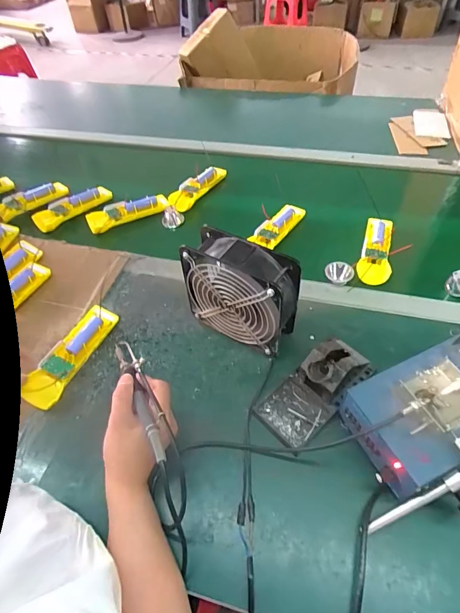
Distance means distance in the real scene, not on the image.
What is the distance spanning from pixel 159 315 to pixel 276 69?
47.28 inches

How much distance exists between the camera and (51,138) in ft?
2.587

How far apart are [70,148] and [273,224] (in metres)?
0.481

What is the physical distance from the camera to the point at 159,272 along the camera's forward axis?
60.0 cm

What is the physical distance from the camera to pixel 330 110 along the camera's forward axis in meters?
1.005

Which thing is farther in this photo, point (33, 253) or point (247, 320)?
point (33, 253)

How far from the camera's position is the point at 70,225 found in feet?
2.094

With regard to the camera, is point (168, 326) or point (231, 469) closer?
point (231, 469)

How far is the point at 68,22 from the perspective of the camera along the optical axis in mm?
1565

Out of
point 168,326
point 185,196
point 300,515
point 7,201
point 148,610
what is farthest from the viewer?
point 185,196

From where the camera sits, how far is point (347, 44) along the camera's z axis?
1259mm

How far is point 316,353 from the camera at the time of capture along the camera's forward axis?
0.439m

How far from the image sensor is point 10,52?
116.9 centimetres

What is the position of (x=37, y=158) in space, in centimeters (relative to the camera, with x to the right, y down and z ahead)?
(-40.8, -31.2, 78.7)

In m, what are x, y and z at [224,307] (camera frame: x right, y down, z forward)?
(-0.007, 0.002, 0.482)

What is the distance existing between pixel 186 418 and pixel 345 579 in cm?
22.9

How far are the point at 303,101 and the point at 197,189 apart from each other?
20.70 inches

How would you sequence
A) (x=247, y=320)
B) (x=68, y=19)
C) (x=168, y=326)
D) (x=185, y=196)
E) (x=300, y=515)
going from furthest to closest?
(x=68, y=19) > (x=185, y=196) > (x=168, y=326) > (x=247, y=320) > (x=300, y=515)

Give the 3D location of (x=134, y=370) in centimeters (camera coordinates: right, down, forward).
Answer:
(-10.7, 7.2, 41.9)

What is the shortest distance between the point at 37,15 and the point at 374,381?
6.156 ft

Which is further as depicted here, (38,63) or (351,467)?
(38,63)

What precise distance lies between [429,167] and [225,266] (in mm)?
640

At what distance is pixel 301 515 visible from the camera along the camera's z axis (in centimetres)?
39.8
